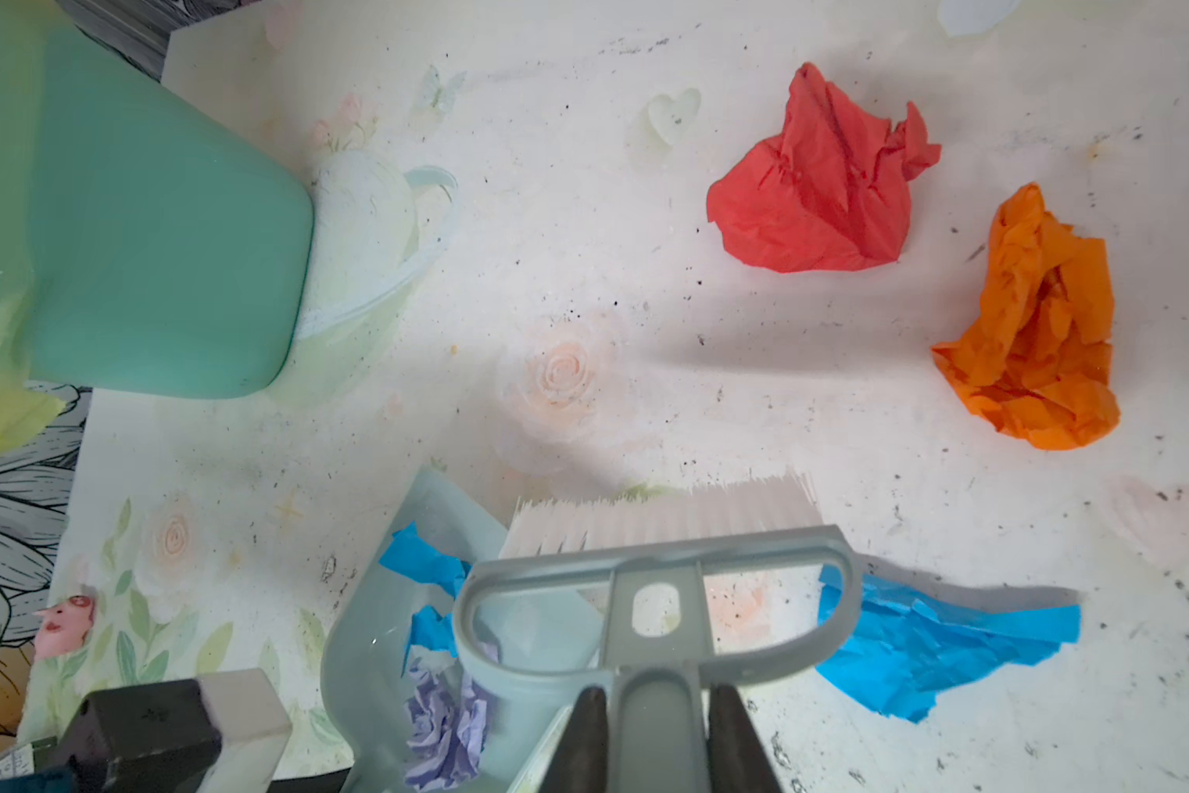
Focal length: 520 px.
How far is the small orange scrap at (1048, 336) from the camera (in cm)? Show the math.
Actual size: about 8.4 cm
Endpoints: (1003, 432), (1095, 238)
Apparent size = sqrt((1095 - 1003)^2 + (432 - 238)^2) = 215 px
Distance from the camera = focal length * actual size / apparent size = 520 * 8.4 / 215 = 20.3 cm
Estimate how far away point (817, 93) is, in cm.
23.1
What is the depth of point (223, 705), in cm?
16.4
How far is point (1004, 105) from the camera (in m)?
0.245
